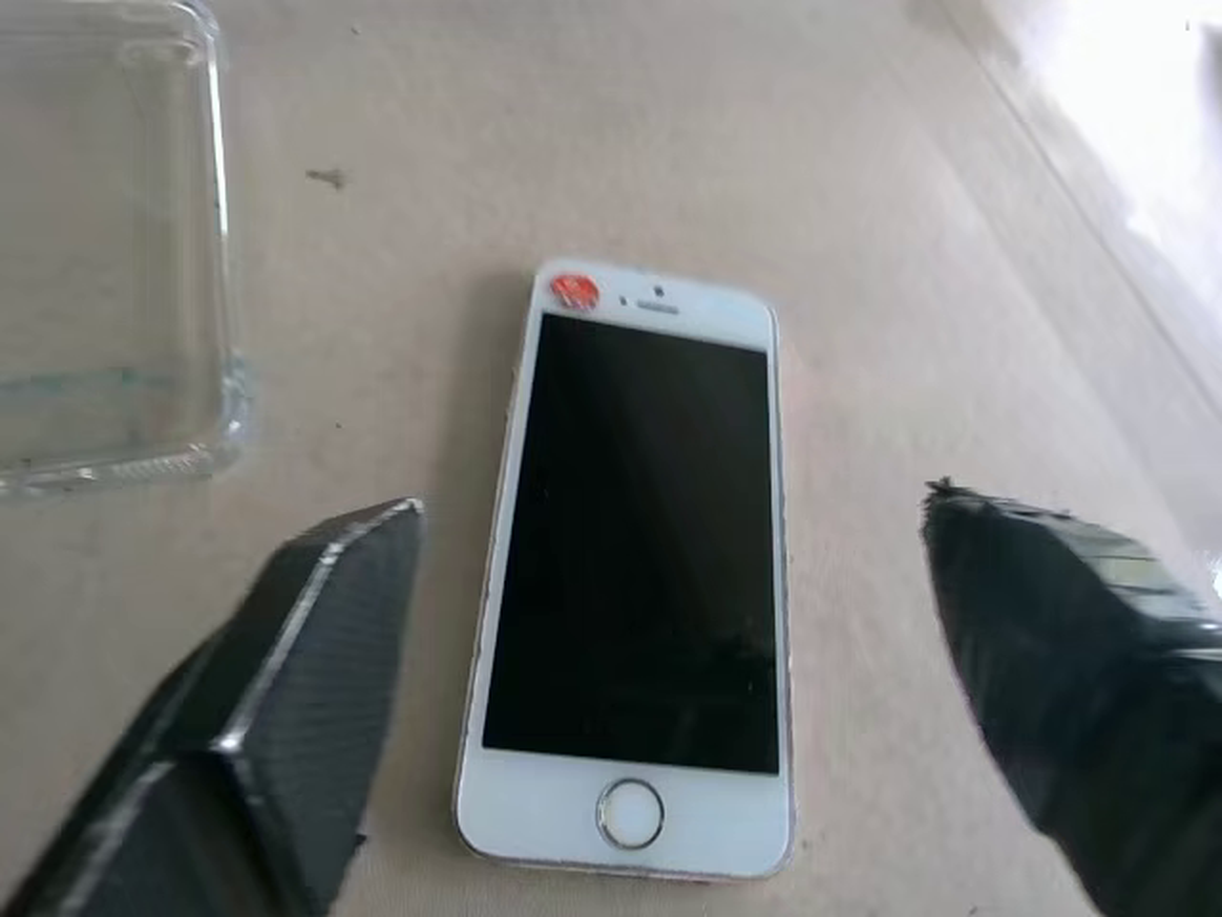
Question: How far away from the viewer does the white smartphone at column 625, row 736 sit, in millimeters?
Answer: Depth: 124 millimeters.

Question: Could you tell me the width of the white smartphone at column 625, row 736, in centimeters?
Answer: Around 5.5 centimeters, I'd say.

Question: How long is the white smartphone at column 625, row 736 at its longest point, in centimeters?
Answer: It's about 11.8 centimeters long.

